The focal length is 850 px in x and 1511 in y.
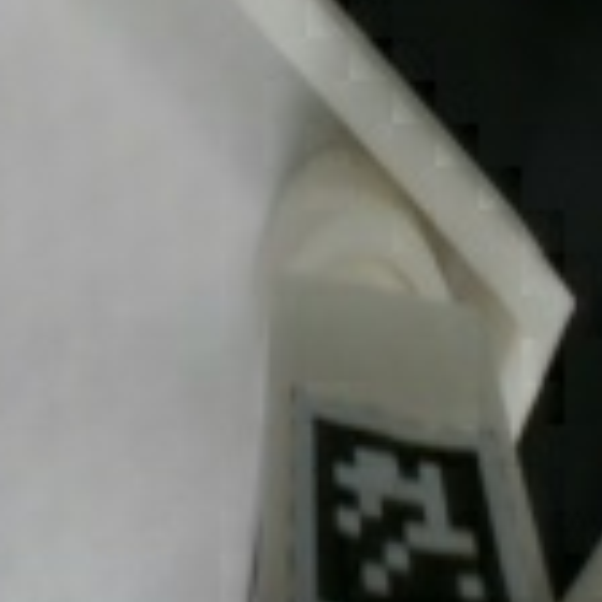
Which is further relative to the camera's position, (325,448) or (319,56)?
(319,56)

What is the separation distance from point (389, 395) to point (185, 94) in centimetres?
6.7

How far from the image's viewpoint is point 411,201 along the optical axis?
152 millimetres

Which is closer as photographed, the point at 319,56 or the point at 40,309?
the point at 319,56

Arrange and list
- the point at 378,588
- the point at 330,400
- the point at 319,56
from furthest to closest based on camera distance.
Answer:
the point at 319,56, the point at 330,400, the point at 378,588

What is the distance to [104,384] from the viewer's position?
0.554 feet

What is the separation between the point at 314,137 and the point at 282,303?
0.156ft

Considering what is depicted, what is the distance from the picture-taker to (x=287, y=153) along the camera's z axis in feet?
0.540

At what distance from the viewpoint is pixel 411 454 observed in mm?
103

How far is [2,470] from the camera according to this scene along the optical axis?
0.557ft

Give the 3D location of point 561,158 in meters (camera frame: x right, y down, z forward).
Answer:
(0.053, -0.016, 0.170)

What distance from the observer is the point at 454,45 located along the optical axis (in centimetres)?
16.5

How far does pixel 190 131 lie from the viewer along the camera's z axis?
0.162 metres

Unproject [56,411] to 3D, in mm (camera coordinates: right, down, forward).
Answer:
(-47, 12, 169)

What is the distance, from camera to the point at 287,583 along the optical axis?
86mm

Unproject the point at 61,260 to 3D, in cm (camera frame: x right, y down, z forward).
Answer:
(-4.5, -0.4, 16.4)

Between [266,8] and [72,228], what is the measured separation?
0.049 metres

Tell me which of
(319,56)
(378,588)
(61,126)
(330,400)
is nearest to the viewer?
(378,588)

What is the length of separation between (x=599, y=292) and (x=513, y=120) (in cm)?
2.9

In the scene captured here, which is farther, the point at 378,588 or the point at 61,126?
the point at 61,126

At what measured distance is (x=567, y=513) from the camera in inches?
7.22

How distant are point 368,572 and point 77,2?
95mm

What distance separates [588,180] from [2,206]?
0.377 ft
